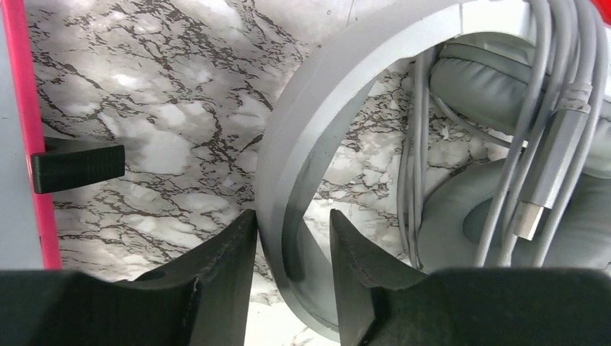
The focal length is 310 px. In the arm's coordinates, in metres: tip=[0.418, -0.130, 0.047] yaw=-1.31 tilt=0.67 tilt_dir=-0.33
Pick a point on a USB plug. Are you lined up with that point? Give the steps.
USB plug: at (537, 205)
Spot straight below the gripper: (273, 194)
Offset right in the picture ~ 0.077 m
Offset up in the picture ~ 0.017 m (as if seen from straight overhead; perspective puts the point's pixel below the landing spot)
Picture right, in the arm's axes = (cos(yaw), sin(yaw)) = (cos(-1.31), sin(-1.31)) = (0.258, -0.966)
Picture up, in the arm's axes = (-sin(yaw), cos(yaw)) = (0.966, 0.258)
Move = offset right * picture right + offset up * picture up = 0.077 * (0.258, -0.966) + 0.017 * (0.966, 0.258) = (0.036, -0.070) m
Target = tip + move = (0.418, -0.130) + (0.036, -0.070) = (0.454, -0.200) m
Length of the move = sqrt(0.036**2 + (-0.070)**2) = 0.079 m
Lined up (within 0.02 m)? 0.079 >= 0.02, so no
